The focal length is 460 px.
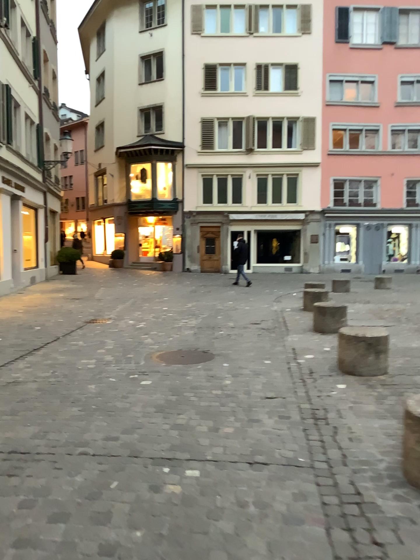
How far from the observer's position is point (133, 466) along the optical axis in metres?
2.69

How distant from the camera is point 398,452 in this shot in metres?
2.86

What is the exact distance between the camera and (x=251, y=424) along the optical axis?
3.35m

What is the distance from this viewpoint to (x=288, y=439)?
3.09 meters

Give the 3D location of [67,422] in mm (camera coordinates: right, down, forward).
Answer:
(-1024, 1075, 3348)

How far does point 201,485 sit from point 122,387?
6.05 feet

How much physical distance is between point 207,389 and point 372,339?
70.9 inches

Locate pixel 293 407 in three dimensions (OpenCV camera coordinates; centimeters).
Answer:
(68, 107, 371)

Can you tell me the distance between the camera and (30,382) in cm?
432

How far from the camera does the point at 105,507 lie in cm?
226

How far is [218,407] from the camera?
3703 mm

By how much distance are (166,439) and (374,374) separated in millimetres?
2421

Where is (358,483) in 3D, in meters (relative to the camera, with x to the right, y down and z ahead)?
(0.82, 1.15, 2.53)

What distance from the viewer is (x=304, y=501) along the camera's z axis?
236 centimetres

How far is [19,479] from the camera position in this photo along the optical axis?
253 cm
